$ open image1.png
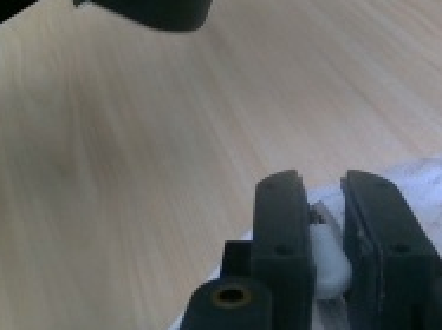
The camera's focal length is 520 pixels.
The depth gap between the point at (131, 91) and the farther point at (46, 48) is 0.058 m.
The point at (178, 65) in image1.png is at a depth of 0.249 m.
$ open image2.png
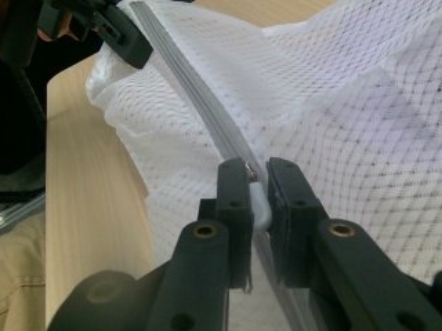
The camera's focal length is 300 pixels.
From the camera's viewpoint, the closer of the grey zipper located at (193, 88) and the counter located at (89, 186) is the grey zipper.
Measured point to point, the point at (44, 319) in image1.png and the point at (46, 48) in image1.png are 0.174 m apart.
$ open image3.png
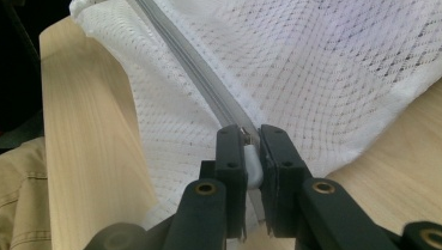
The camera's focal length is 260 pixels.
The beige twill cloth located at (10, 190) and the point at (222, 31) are 0.304 m apart.
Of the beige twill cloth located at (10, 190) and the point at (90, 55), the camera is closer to the beige twill cloth located at (10, 190).
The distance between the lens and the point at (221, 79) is 0.163 m.
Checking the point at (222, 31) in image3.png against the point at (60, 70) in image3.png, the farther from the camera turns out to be the point at (60, 70) in image3.png.
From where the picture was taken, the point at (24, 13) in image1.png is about 0.350 m away.
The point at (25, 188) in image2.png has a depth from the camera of 1.391 m.
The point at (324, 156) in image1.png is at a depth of 0.180 m.
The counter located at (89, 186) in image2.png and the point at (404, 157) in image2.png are 0.251 m apart.
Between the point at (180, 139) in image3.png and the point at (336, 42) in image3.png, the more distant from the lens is the point at (336, 42) in image3.png.
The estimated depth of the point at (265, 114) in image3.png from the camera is 0.154 m.
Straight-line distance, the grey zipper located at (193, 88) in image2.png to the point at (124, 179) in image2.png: 0.136 m.
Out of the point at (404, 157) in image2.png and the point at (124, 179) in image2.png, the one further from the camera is the point at (124, 179) in image2.png.
